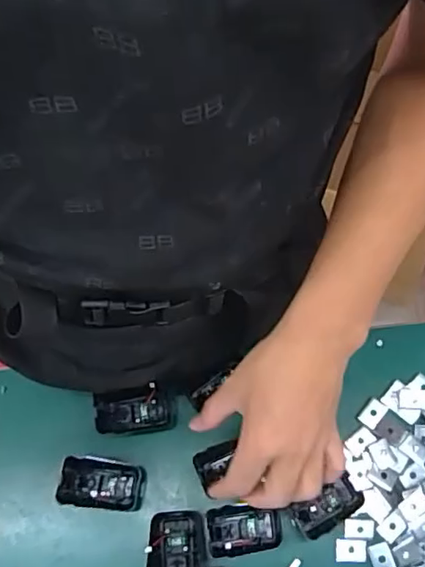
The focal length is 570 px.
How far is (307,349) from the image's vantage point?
366 mm

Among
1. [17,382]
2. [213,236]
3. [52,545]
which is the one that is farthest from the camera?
[17,382]

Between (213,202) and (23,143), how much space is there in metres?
0.092

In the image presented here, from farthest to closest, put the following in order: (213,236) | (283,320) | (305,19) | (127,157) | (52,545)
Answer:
(52,545) → (283,320) → (213,236) → (127,157) → (305,19)

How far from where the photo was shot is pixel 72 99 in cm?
26.3

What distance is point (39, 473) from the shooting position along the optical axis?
0.543 metres

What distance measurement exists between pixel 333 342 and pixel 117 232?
15.2cm

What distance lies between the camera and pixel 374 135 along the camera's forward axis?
374mm

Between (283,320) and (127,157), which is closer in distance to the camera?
(127,157)

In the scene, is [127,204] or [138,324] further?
[138,324]

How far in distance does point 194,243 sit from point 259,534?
306 mm

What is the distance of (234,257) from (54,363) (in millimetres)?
196

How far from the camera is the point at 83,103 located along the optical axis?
264 mm

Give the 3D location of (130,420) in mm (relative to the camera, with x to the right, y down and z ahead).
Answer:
(-78, 133, 545)

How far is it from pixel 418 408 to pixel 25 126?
0.432m

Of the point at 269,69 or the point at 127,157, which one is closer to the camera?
the point at 269,69

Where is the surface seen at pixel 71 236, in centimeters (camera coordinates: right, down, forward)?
(-7.5, -2.3, 32.4)

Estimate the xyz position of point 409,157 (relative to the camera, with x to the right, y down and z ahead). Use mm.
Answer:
(122, -76, 353)

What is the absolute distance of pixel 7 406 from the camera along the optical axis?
0.570 meters

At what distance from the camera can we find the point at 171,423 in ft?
1.798

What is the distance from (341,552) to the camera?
49.0 centimetres

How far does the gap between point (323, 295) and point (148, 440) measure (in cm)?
26.9

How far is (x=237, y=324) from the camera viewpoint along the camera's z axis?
44.3 centimetres
